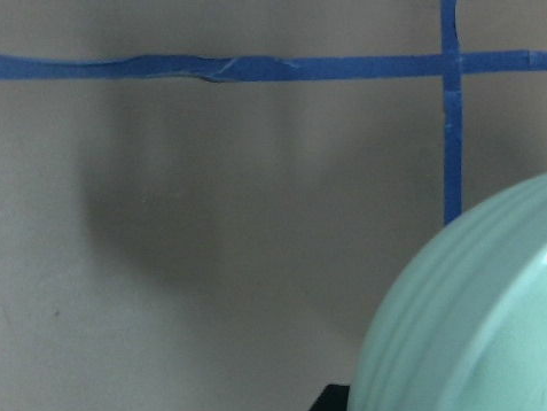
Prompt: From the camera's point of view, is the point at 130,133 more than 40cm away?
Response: Nope.

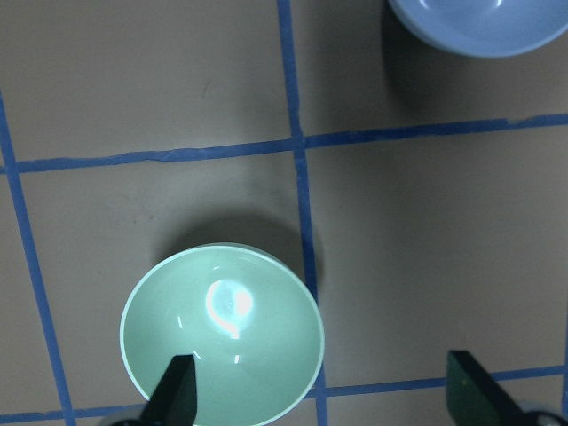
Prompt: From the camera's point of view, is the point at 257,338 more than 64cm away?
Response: Nope.

